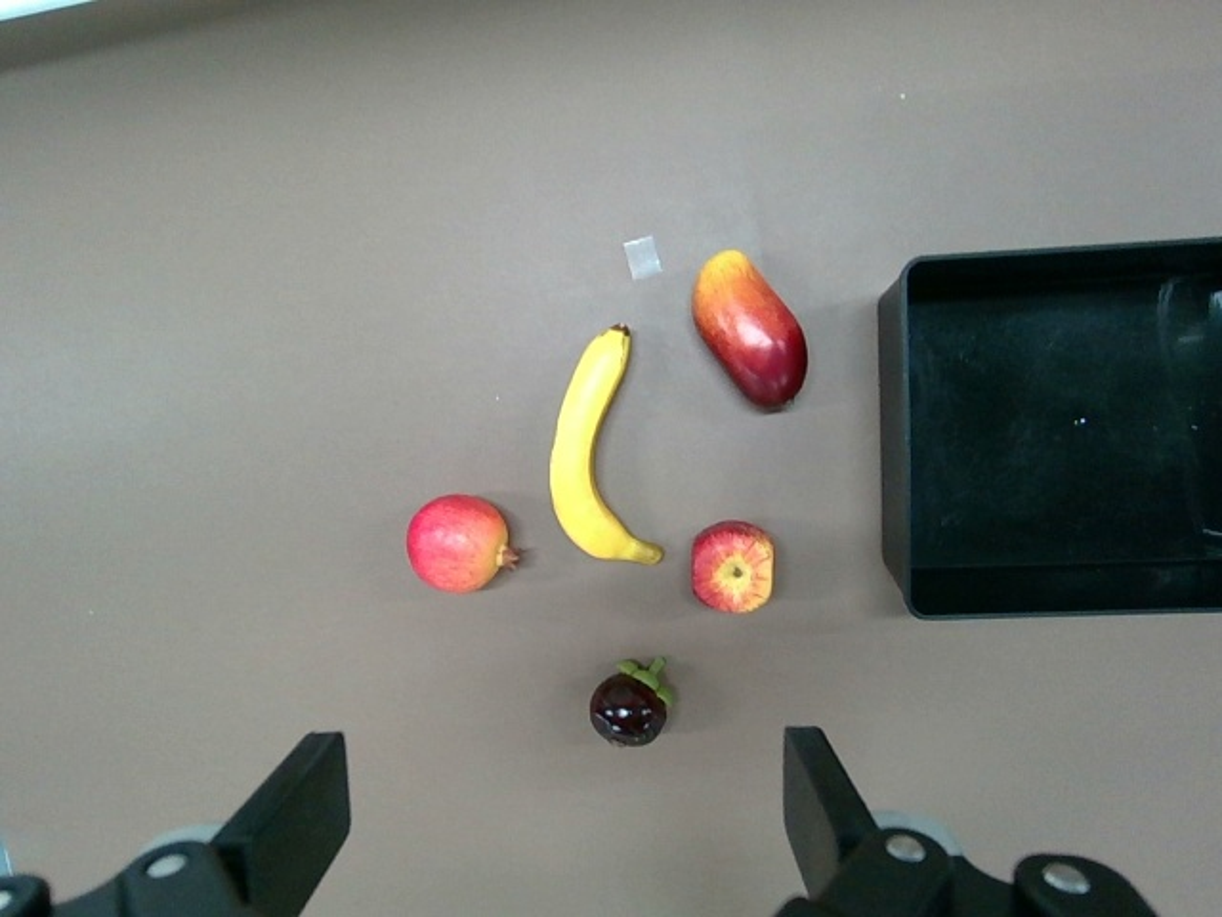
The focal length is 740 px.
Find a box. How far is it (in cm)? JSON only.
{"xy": [1051, 377], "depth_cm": 56.3}
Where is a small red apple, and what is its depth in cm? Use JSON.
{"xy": [732, 553], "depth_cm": 53.7}
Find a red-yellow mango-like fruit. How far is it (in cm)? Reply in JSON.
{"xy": [749, 325], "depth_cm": 52.6}
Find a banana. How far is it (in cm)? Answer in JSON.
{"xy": [596, 530], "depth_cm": 57.7}
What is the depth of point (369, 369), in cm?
61.1
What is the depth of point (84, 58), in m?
0.605
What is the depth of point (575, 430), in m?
0.564
